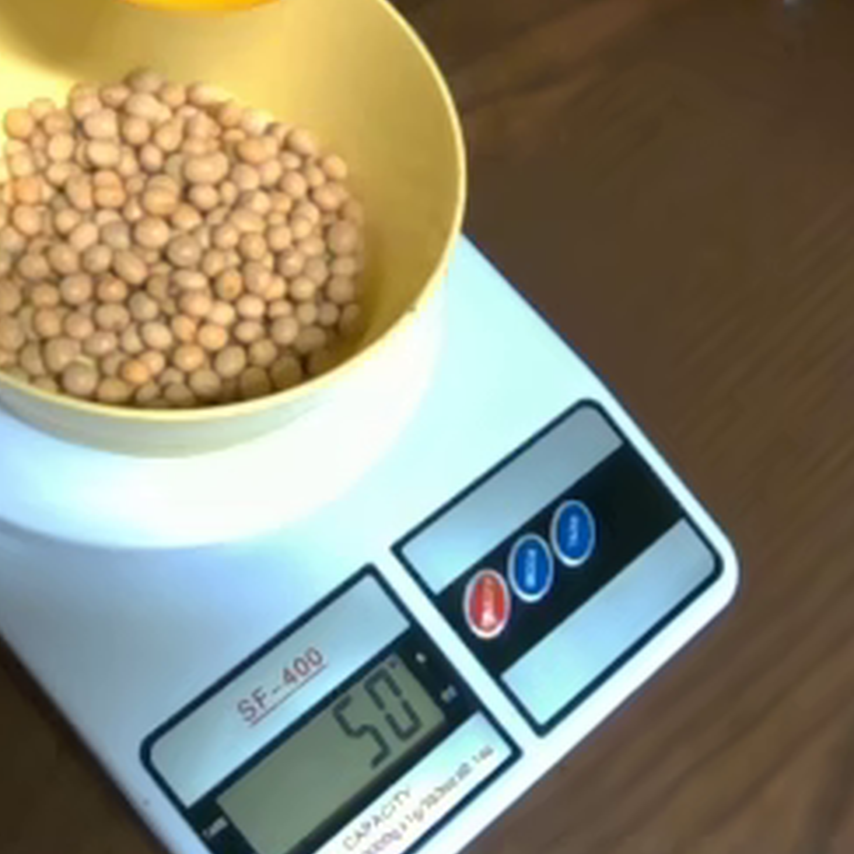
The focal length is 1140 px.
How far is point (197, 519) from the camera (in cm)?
24.9
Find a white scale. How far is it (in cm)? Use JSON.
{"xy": [330, 617], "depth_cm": 25.7}
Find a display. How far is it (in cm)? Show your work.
Pixel: (379, 722)
Edge pixels: (243, 832), (422, 686)
Span in pixels = √((422 - 243)² + (832 - 686)²) = 231 px
Actual span ≈ 5.1 cm
Depth = focal length · actual span / span in pixels = 1140 · 5.1 / 231 = 25.2 cm
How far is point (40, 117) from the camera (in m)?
0.258
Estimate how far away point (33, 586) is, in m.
0.249
